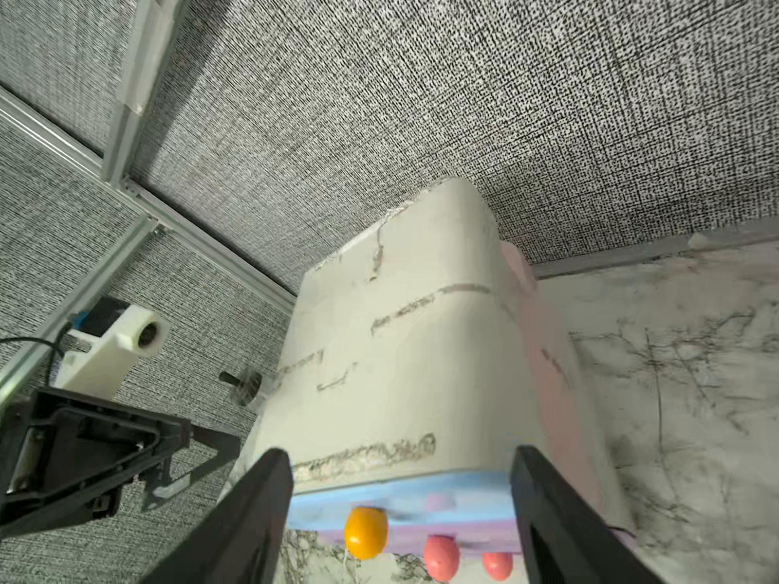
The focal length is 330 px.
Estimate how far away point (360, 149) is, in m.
0.414
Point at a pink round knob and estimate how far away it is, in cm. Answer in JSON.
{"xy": [442, 554], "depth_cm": 20.4}
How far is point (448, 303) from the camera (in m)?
0.176
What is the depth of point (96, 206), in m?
0.626
